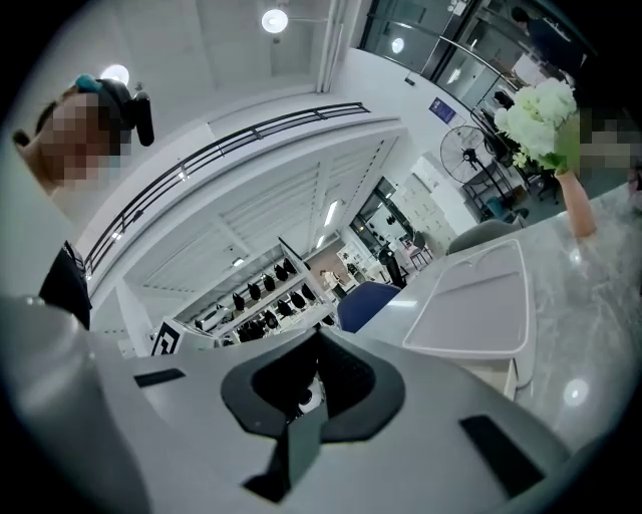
- Note to self: check how much farther point (347, 172) is from the camera than point (197, 218). In centimetres, please. Leave out the unit.
= 195
- Say which is more distant from the camera: point (326, 260) or point (402, 166).
= point (326, 260)
- Need depth of point (426, 147) from the camera. In centimetres, please. Leave out the unit.
= 230
- Looking at this photo, what's the depth of point (282, 267) in centimetres? Leave out the unit.
= 207
- Quick one: depth of point (268, 146) in centimetres? Leave out the unit.
= 160
